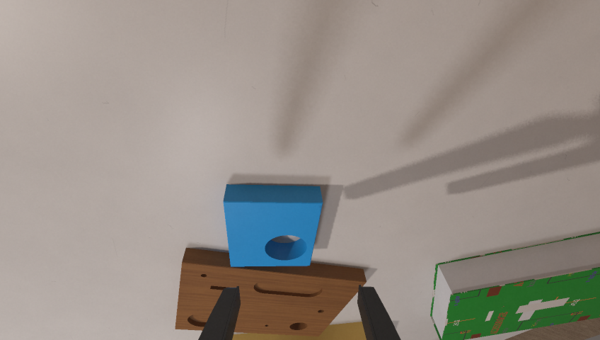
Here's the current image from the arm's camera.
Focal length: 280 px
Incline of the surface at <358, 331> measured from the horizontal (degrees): 90
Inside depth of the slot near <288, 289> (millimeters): 3
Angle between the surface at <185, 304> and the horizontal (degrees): 0
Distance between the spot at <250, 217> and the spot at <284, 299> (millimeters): 127
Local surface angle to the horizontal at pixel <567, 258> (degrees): 90
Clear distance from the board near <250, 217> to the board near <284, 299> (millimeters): 5
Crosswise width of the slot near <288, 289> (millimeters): 24
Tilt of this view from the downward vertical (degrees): 40
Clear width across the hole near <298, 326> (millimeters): 21
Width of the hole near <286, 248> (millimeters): 33
